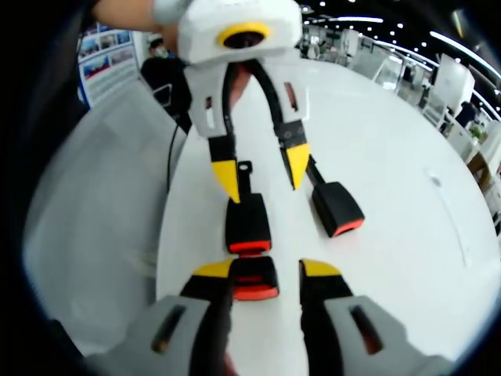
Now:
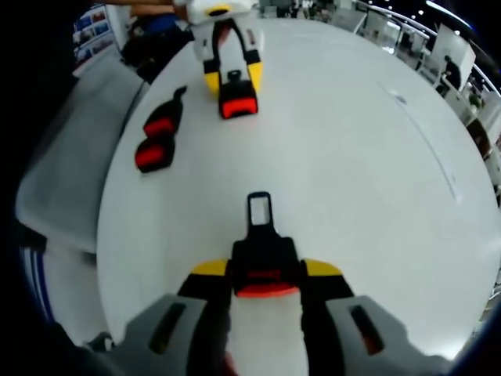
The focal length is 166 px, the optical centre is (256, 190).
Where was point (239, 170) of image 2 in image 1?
hidden
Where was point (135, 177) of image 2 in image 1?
hidden
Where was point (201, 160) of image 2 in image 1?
hidden
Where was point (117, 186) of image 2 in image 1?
hidden
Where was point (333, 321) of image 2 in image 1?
on the gripper
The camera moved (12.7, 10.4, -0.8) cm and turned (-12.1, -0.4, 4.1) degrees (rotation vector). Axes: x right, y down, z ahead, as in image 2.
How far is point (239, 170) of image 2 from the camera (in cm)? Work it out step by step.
In image 1: hidden, so can't triangulate
Depth by eye: about 17.1 cm
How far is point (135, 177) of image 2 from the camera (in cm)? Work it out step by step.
In image 1: hidden, so can't triangulate
Depth by eye: about 18.2 cm
